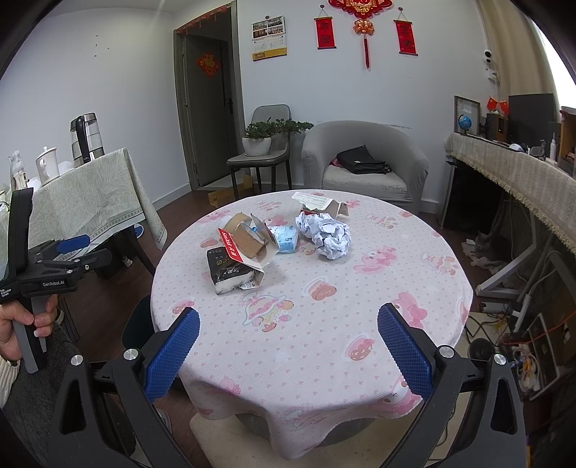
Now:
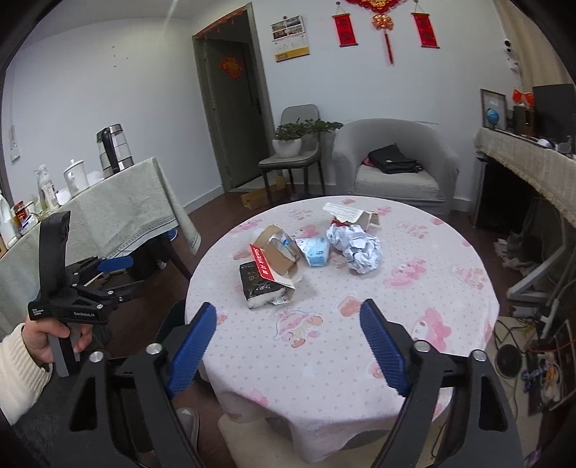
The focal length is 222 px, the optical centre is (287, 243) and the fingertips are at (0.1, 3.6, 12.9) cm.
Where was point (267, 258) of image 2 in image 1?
[235, 242]
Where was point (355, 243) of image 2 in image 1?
[325, 228]
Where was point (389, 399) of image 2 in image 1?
[370, 381]
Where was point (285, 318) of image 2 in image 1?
[254, 303]
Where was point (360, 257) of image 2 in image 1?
[330, 241]
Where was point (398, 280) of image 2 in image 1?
[369, 266]
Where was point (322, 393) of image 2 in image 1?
[298, 378]
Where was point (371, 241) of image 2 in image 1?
[341, 227]
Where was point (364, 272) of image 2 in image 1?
[334, 258]
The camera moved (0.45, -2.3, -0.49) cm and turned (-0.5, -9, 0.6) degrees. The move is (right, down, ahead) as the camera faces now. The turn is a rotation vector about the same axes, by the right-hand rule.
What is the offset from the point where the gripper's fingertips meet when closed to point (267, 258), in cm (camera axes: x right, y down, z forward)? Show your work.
Match in image 1: (235, 242)
Lens distortion: small
Without the rotation = (235, 242) rotated by (0.5, 9, -0.6) degrees = (271, 240)
Parallax in y = 240 − 258 = -18 px
Pixels from centre = 240 − 243 = -3 px
Depth = (focal length × move down − pixels from centre × move ahead) ÷ parallax = (222 × (-2.3) − (-3) × (-0.49)) ÷ (-18) = (-510.6 − 1.47) ÷ (-18) = -512.07 ÷ (-18) = 28.4 cm
Right of the camera = (x − centre x) × depth ÷ focal length = (267 − 287) × 28.4 ÷ 222 = -2.6 cm
Down from the camera = (y − centre y) × depth ÷ focal length = (258 − 243) × 28.4 ÷ 222 = 1.9 cm
From the fingertips = (right, down, depth) − fingertips = (-2.6, 1.9, 28.4) − (0.1, 3.6, 12.9) = (-2.7, -1.7, 15.5) cm
Between the fingers? no
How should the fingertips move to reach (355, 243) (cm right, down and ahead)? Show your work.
Match in image 1: (325, 228)
Lens distortion: small
Without the rotation = (325, 228) rotated by (0.5, 9, -0.6) degrees = (362, 225)
Parallax in y = 225 − 243 = -18 px
Pixels from centre = 225 − 243 = -18 px
Depth = (focal length × move down − pixels from centre × move ahead) ÷ parallax = (222 × (-2.3) − (-18) × (-0.49)) ÷ (-18) = (-510.6 − 8.82) ÷ (-18) = -519.42 ÷ (-18) = 28.9 cm
Right of the camera ≈ 9.2 cm
Down from the camera ≈ 0.0 cm
From the fingertips = (right, down, depth) − fingertips = (9.2, 0.0, 28.9) − (0.1, 3.6, 12.9) = (9.1, -3.6, 16.0) cm
Between the fingers? no
